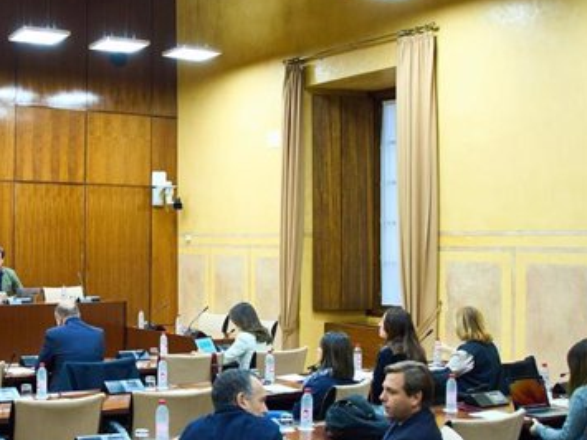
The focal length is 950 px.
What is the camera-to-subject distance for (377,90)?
439 inches

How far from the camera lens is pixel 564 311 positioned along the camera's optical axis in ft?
26.2

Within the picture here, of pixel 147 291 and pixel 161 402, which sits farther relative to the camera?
pixel 147 291

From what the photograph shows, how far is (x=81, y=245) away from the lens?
1224 cm

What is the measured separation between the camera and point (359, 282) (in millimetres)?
11034

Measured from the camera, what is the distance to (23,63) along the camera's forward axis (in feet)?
39.3

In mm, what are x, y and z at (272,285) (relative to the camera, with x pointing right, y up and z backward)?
(-255, -763, -11124)

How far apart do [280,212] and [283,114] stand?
112 cm

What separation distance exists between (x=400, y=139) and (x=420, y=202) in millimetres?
674

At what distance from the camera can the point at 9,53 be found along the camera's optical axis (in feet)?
39.0

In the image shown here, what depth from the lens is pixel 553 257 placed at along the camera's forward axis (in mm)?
8127

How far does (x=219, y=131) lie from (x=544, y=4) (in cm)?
505

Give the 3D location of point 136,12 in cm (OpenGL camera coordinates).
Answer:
(-212, 281, -1280)

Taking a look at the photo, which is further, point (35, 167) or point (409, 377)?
point (35, 167)

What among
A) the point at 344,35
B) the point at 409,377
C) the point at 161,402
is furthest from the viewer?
the point at 344,35

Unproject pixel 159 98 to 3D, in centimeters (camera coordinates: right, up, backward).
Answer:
(-185, 168, -1306)

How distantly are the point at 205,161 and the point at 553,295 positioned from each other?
5.67 m

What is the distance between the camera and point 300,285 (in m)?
10.8

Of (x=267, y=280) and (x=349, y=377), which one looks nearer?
(x=349, y=377)

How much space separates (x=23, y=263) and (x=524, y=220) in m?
6.36

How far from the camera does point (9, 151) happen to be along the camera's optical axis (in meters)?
11.8

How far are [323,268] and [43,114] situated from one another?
4234mm

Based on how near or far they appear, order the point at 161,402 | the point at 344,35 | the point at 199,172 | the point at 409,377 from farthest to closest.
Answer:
the point at 199,172 → the point at 344,35 → the point at 161,402 → the point at 409,377
